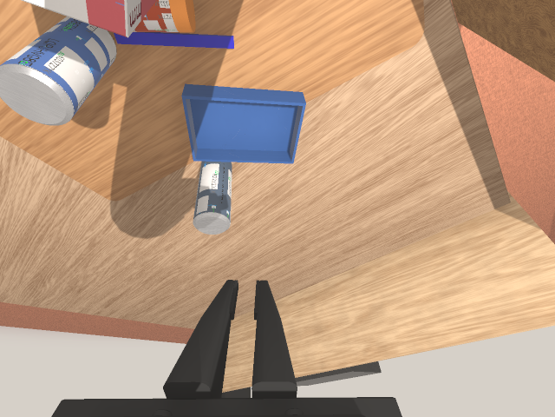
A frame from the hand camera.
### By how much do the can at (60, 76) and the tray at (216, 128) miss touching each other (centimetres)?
Around 7.9 cm

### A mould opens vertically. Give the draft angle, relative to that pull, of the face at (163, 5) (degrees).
Around 80°

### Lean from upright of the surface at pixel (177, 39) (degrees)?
Around 90°

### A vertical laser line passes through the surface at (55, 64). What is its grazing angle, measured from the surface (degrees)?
Around 0°

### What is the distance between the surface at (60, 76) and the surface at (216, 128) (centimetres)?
Around 20.1 cm

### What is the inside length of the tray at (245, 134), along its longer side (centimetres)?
Around 15.4 cm

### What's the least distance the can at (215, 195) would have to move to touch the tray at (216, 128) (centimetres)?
Around 0.6 cm

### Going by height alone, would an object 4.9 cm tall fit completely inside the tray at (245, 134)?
No

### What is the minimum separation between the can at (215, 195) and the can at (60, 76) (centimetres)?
Around 17.1 cm

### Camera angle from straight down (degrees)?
Around 51°

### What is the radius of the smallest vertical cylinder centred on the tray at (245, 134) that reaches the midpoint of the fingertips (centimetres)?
Around 11.2 cm

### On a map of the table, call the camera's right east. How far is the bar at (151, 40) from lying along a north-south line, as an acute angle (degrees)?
Around 82°

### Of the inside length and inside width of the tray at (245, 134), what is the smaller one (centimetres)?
Around 9.9 cm

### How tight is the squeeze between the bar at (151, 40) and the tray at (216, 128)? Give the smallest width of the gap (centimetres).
Around 4.6 cm

